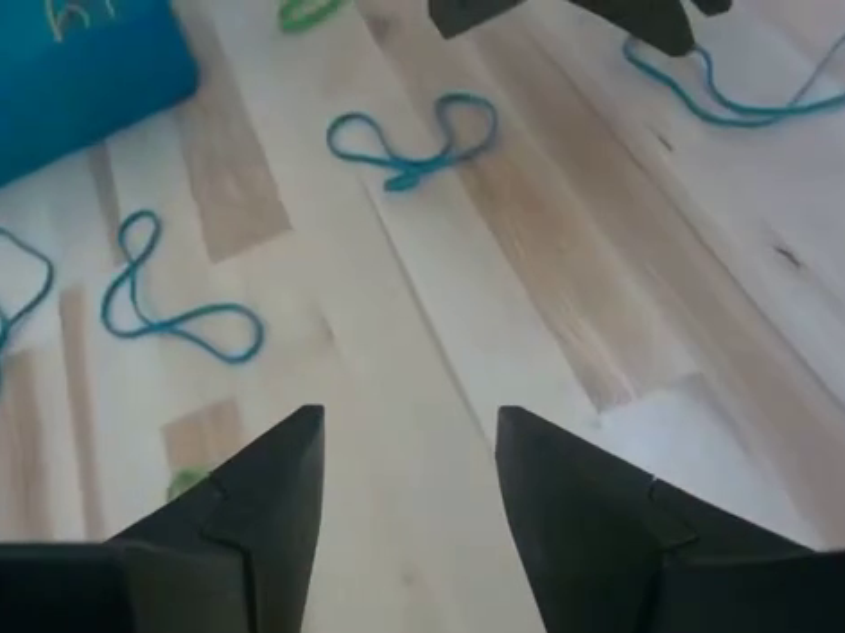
In the gripper frame, the vertical correction needed to align with the teal-blue bin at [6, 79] is 7.0 centimetres up.
To grasp the teal-blue bin, the jaws have to slide left.
Measured from the camera, the teal-blue bin is 31.1 centimetres away.
